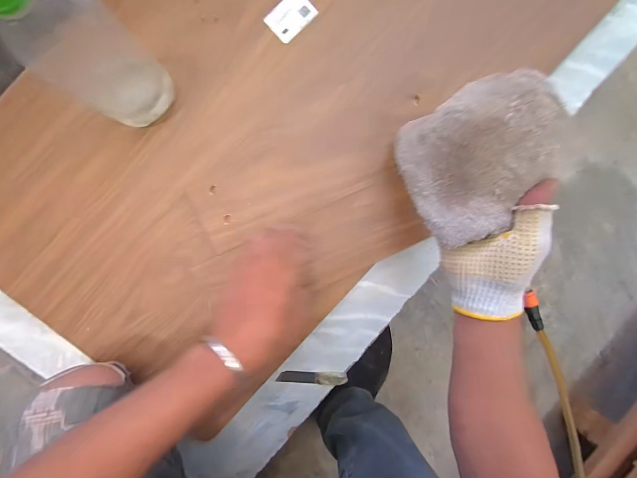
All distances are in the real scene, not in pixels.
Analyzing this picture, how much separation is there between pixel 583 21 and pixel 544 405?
0.66 meters

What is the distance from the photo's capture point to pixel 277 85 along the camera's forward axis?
414mm

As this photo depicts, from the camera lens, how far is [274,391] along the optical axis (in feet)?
1.51

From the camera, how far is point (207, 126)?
0.41 meters

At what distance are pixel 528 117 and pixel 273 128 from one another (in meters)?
0.29

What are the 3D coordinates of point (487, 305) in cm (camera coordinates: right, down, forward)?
(17.1, 6.8, 30.9)

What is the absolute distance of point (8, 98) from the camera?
380 mm

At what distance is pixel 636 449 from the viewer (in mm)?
503

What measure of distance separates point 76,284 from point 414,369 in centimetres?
58.6

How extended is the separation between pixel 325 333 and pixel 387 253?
0.15 m

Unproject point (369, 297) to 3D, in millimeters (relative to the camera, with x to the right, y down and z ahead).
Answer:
(78, 89, 464)

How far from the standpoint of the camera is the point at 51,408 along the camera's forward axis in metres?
0.31

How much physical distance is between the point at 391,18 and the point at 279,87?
0.18 meters

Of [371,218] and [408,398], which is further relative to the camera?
[408,398]

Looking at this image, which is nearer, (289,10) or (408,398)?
(289,10)

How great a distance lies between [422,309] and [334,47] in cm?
47.5

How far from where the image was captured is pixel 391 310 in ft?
1.54

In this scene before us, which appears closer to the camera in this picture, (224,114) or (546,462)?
(546,462)

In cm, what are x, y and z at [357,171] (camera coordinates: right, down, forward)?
(5.2, -9.1, 41.6)

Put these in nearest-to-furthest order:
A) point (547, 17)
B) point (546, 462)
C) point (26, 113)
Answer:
point (546, 462) < point (26, 113) < point (547, 17)

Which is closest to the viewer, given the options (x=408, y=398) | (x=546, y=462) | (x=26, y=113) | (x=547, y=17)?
(x=546, y=462)

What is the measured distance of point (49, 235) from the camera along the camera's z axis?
40.4 centimetres

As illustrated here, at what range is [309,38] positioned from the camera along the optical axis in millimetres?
414
